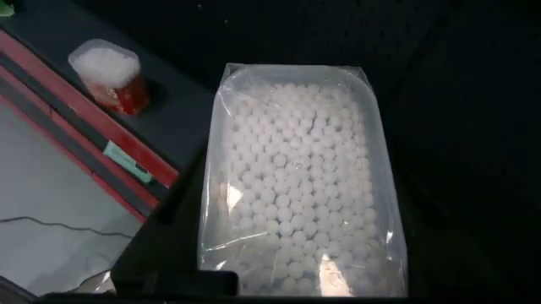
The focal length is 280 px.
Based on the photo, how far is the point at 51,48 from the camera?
49.0 centimetres

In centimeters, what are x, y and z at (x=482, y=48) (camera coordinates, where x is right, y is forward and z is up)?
(24.8, 33.4, 12.2)

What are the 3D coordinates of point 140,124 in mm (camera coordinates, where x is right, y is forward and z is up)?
(-202, 427, 40)

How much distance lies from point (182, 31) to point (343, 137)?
516 mm

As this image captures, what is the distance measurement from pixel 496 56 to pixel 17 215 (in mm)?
1611

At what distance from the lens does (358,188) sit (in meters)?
0.091

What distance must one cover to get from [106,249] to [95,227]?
0.115 metres

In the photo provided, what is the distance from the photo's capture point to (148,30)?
0.529 metres

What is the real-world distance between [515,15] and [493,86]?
0.087 metres

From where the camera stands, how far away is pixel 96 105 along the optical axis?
17.11 inches

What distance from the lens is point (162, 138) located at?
418mm

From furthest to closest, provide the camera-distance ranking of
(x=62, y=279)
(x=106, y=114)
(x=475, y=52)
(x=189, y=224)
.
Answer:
(x=62, y=279) → (x=106, y=114) → (x=475, y=52) → (x=189, y=224)

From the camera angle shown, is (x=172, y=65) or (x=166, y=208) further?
(x=172, y=65)

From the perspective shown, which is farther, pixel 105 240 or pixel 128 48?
pixel 105 240

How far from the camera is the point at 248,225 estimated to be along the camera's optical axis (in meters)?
0.084

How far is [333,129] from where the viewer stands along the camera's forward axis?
9.9cm

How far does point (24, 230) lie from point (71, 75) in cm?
108.8

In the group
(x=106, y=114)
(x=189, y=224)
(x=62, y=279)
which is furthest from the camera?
(x=62, y=279)

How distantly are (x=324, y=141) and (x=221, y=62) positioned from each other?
1.444 feet

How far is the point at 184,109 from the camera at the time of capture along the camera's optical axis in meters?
0.447

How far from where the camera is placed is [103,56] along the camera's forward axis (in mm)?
392

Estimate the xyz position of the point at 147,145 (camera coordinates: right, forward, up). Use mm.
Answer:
(-184, 410, 8)

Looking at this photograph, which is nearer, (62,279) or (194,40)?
(194,40)
